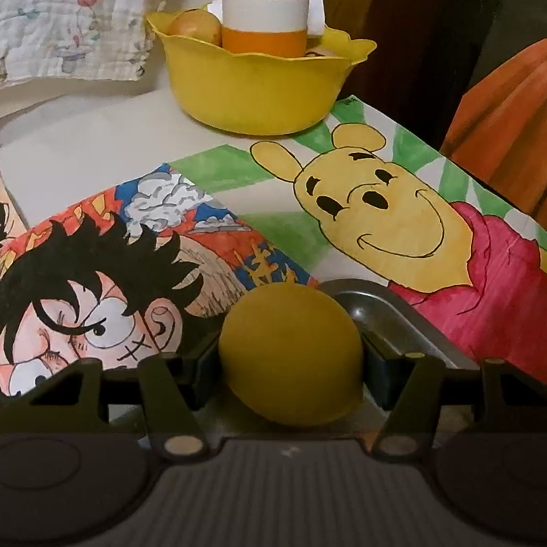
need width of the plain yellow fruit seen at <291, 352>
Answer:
5.1 centimetres
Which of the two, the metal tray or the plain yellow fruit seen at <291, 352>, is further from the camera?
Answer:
The metal tray
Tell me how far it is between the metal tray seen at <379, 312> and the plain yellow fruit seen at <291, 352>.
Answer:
9.7 centimetres
